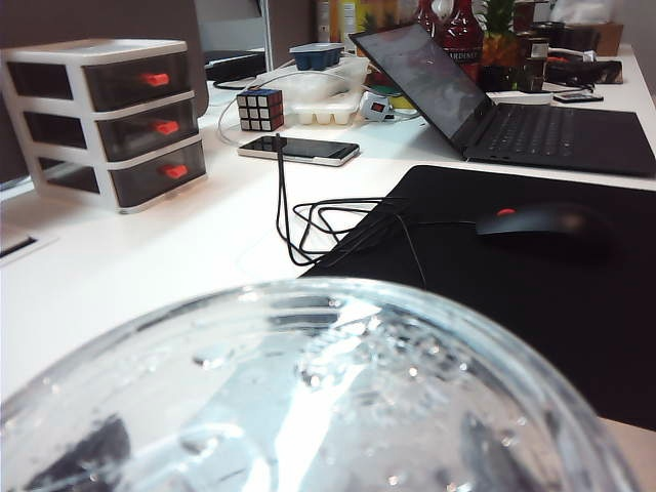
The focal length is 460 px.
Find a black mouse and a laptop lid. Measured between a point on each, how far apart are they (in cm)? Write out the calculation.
Black mouse: at (561, 230), depth ≈ 37.2 cm
Laptop lid: at (404, 51), depth ≈ 69.9 cm
Offset in the image plane ≈ 28.9 cm
Depth offset = 69.9 - 37.2 = 32.7 cm
Distance = sqrt(offset in the image plane^2 + depth offset^2) = sqrt(28.9^2 + 32.7^2) = 43.6 cm
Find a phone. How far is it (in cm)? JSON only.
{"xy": [324, 153], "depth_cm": 63.8}
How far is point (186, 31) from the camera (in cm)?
71.8
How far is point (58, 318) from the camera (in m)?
0.34
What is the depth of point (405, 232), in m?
0.42
